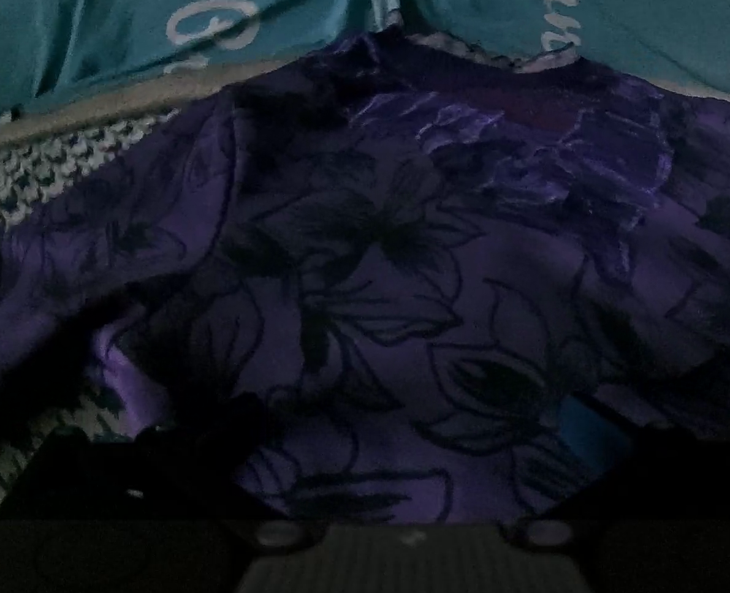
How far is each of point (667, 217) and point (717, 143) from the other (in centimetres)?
12.2

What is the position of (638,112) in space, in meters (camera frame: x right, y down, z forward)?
(0.195, -0.135, 0.269)

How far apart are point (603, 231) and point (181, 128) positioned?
241 mm

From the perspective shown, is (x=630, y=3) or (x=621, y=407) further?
(x=630, y=3)

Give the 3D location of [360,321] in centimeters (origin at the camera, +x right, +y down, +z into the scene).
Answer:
(-0.2, 1.0, 17.7)

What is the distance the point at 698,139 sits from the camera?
25.5cm

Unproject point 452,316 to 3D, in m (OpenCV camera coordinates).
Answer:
(0.035, 0.008, 0.180)

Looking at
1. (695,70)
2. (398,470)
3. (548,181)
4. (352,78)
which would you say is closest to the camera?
(398,470)

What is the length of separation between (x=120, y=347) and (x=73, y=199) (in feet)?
0.379

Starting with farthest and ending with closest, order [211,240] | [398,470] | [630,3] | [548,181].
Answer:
[630,3]
[548,181]
[211,240]
[398,470]

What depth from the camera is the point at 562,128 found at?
239mm

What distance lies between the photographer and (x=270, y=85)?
253 millimetres

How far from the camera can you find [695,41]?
31.1 centimetres

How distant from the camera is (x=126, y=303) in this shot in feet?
0.526

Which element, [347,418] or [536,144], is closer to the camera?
[347,418]

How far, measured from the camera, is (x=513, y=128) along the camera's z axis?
23.4 cm

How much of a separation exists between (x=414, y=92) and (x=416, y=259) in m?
0.134

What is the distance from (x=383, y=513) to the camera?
13.9 cm

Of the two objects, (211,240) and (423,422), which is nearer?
(423,422)

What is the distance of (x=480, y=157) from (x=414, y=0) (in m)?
0.159

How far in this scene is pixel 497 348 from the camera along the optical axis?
0.565ft

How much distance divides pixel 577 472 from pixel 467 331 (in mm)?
70

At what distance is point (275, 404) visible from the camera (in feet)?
0.517
